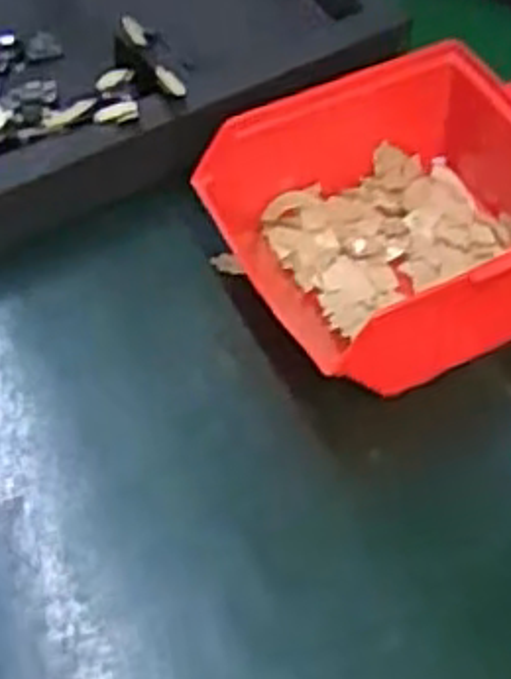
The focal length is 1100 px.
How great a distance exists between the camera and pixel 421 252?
0.477 meters

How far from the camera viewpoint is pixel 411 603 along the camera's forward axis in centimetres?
39.4

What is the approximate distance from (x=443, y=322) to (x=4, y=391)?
0.174m

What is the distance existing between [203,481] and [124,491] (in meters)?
0.029

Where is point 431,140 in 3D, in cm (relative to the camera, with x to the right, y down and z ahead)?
(8.1, -9.1, 49.9)

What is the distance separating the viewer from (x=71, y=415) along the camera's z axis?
0.439 metres

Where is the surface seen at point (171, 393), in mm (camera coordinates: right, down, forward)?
(-32, 21, 440)

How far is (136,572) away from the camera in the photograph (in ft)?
1.304

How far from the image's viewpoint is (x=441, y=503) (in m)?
0.419

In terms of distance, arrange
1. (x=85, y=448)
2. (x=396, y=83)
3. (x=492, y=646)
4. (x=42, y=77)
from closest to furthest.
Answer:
(x=492, y=646), (x=85, y=448), (x=396, y=83), (x=42, y=77)

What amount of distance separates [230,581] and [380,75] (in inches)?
8.66

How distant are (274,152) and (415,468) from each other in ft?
0.481

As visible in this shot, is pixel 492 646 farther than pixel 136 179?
No

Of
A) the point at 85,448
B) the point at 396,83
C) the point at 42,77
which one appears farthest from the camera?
the point at 42,77

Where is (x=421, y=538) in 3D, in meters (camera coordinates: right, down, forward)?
(0.063, 0.075, 0.410)

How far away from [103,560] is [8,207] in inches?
6.36

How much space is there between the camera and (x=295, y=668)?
14.84 inches

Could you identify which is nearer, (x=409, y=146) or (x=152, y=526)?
(x=152, y=526)

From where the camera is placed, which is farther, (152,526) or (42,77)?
(42,77)

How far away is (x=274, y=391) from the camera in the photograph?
0.447 m

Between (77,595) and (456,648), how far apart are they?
134mm

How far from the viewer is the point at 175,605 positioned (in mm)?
390

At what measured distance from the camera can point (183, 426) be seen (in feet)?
1.414
